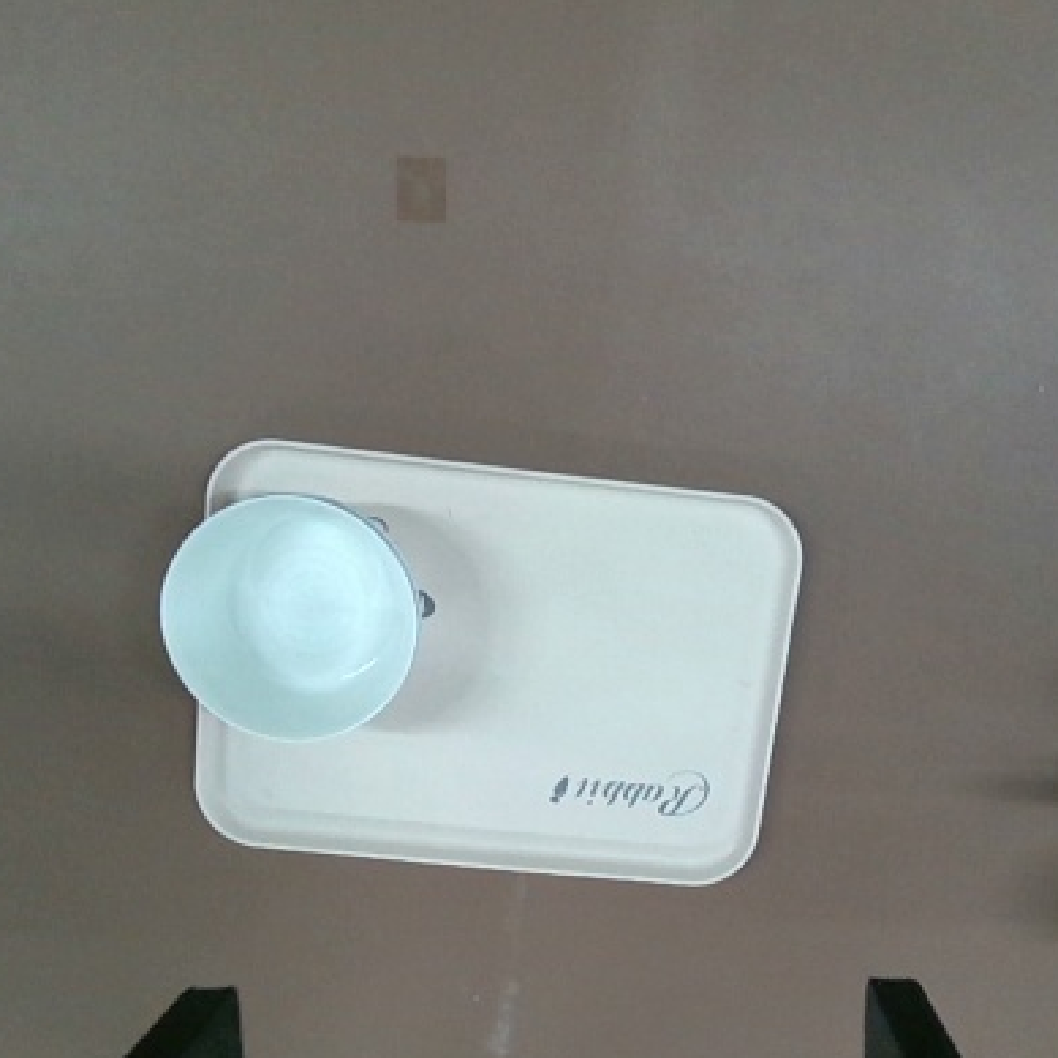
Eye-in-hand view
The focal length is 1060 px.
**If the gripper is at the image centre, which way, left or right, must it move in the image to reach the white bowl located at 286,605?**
left

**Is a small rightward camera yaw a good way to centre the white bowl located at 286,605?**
no

